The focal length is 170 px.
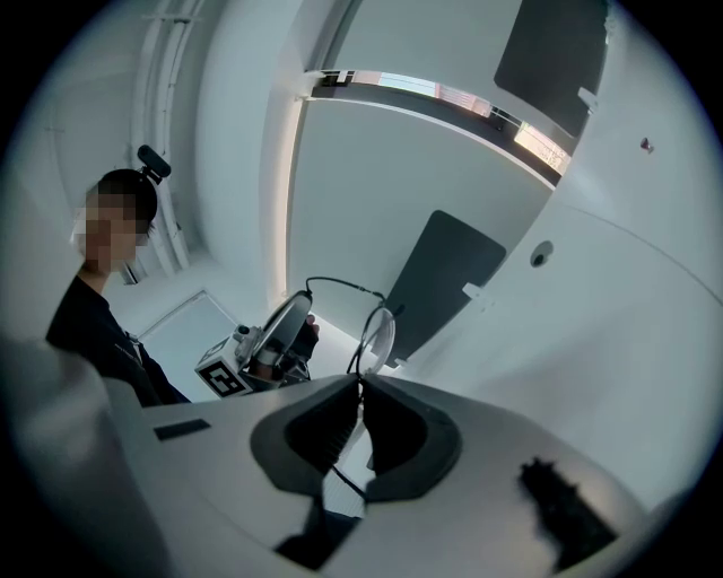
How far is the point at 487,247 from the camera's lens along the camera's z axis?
16.13 inches

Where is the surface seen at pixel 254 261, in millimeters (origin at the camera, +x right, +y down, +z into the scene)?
(-662, -171, 909)

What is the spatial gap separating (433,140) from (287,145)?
63.3 centimetres

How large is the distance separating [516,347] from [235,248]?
1410 mm

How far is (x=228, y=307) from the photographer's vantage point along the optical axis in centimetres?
105.6

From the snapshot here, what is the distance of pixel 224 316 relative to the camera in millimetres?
1032

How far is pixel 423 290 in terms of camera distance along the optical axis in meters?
0.57

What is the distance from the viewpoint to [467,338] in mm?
438

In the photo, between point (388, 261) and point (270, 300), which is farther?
point (270, 300)

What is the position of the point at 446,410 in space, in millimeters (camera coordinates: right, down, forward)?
(36, 54, 62)

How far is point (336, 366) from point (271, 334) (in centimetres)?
93.8

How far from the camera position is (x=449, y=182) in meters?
0.51

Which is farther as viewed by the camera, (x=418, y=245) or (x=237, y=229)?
(x=237, y=229)

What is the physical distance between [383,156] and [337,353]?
108.2cm

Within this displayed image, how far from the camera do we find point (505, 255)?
398 millimetres

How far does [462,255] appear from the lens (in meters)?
0.45

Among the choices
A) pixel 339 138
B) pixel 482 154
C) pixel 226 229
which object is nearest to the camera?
pixel 482 154

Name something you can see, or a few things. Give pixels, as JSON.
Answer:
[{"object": "lens", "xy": [379, 331]}]
